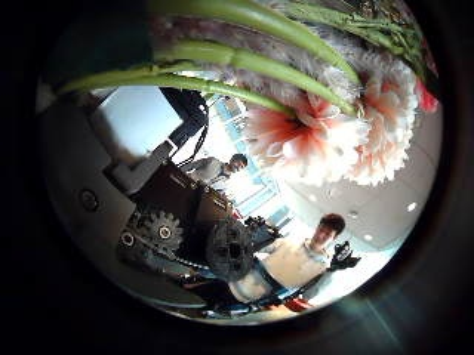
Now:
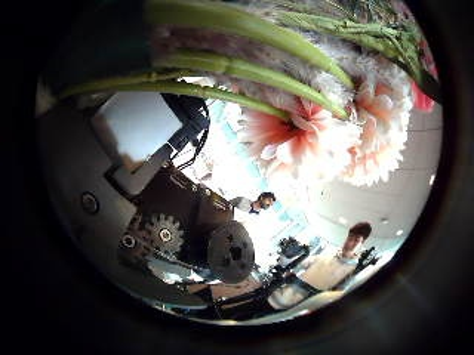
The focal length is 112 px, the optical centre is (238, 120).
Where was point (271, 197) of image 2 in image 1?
[244, 161]
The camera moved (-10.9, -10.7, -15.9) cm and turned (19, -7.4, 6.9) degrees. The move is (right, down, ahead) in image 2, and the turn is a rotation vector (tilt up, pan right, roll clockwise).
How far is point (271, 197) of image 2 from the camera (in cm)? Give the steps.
Match in image 1: (244, 161)
Lens distortion: too large to triangulate
Estimated depth ≈ 115.4 cm
